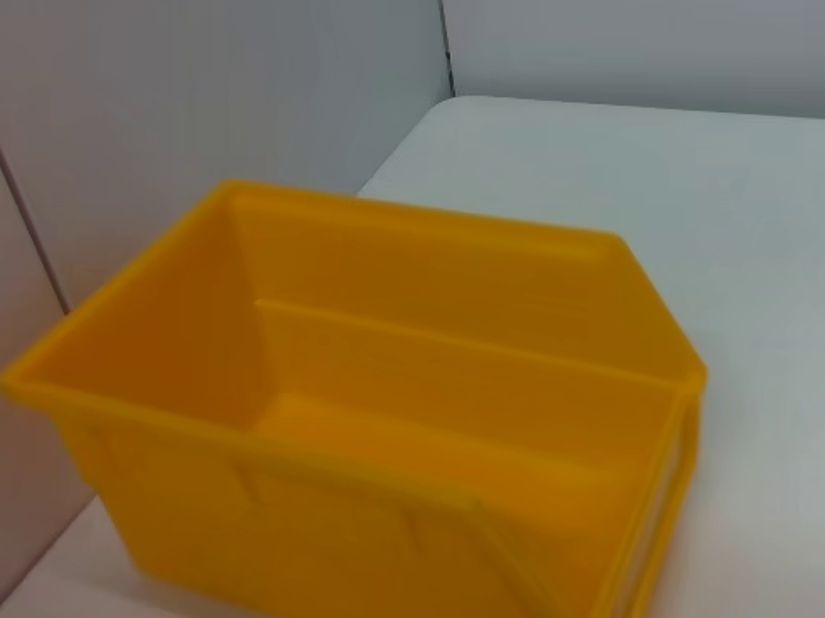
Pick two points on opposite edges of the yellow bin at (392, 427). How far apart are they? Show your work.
Real size: about 25.5 cm
Opposite edges: (3, 376), (690, 472)
Size in pixels = sqrt((690 - 3)^2 + (472 - 376)^2) = 694 px
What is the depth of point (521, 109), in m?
0.736
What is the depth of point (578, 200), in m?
0.630
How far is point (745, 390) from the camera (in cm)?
47.9
